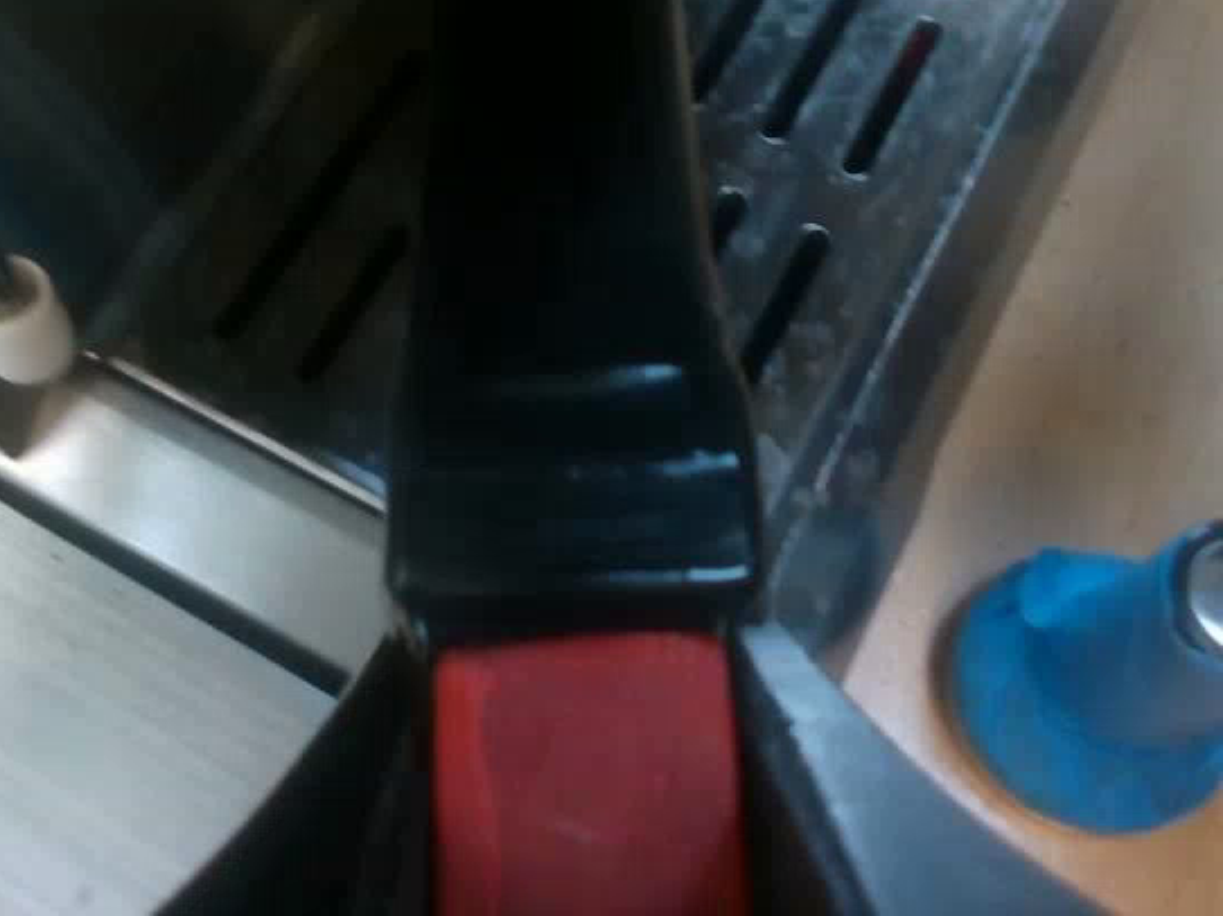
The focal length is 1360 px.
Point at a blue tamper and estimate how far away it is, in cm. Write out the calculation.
Position in the image: (1079, 702)
Edges: (1079, 551), (1079, 829)
Apparent size = 829 − 551 = 278 px
True size ≈ 4.9 cm
Depth = focal length × true size / apparent size = 1360 × 4.9 / 278 = 24.0 cm
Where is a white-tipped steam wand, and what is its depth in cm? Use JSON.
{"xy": [7, 298], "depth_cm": 19.0}
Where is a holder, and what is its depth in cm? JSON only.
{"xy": [547, 104], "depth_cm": 11.0}
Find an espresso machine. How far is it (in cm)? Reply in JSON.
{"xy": [120, 34], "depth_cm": 20.3}
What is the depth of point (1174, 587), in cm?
19.9
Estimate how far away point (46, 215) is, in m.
0.21
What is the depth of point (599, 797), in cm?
8.8
